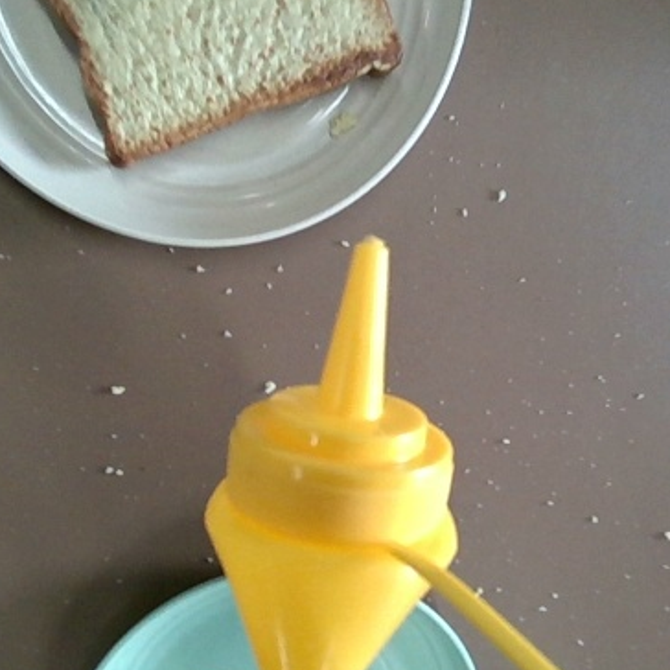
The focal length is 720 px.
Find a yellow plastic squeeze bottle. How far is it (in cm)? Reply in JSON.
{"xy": [339, 468], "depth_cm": 12.1}
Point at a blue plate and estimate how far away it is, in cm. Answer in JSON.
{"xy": [188, 648], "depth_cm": 33.4}
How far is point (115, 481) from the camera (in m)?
0.312
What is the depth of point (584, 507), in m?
0.363
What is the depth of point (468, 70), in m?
0.291
